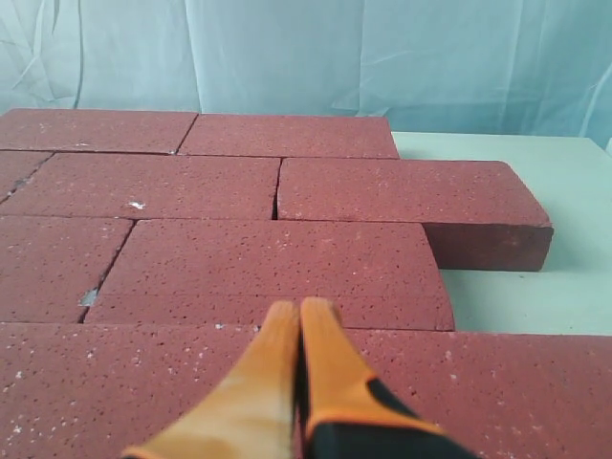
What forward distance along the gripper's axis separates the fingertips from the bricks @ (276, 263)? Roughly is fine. Around 0.21 metres to go.
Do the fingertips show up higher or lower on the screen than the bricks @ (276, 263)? In the image, the fingertips appear lower than the bricks @ (276, 263).
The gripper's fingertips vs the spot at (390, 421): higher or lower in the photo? The gripper's fingertips are higher in the photo.
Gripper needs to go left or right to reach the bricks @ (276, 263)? That's left.
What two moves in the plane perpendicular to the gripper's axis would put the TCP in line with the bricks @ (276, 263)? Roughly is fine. Move the gripper 0.02 metres left and 0.09 metres down.
